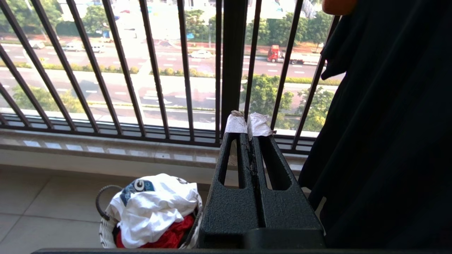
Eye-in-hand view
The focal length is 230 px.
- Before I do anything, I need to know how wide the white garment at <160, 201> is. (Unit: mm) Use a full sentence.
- The white garment at <160, 201> is approximately 222 mm in width.
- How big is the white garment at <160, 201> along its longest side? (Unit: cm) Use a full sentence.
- The true length of the white garment at <160, 201>, not its pixel size, is 33.3 cm.
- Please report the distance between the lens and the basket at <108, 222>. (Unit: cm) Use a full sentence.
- The z-distance from the camera to the basket at <108, 222> is 90.9 cm.
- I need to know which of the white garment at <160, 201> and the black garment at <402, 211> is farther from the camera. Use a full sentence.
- Looking at the white garment at <160, 201> and the black garment at <402, 211>, the one further back is the white garment.
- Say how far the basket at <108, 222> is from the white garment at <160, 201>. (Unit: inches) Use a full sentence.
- The Euclidean distance from the basket at <108, 222> to the white garment at <160, 201> measures 10.2 in.
